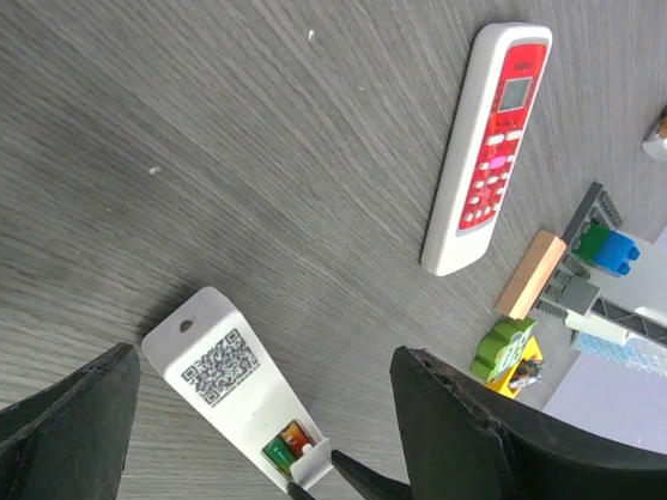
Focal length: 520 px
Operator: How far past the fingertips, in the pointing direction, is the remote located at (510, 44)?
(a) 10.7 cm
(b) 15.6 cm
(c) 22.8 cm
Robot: (b) 15.6 cm
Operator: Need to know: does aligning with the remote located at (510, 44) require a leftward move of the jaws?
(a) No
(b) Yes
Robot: (a) No
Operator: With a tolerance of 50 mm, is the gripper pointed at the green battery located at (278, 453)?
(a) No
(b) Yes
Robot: (a) No
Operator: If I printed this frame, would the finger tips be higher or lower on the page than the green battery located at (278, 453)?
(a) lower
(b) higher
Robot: (b) higher
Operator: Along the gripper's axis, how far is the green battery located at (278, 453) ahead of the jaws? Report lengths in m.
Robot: 0.018 m
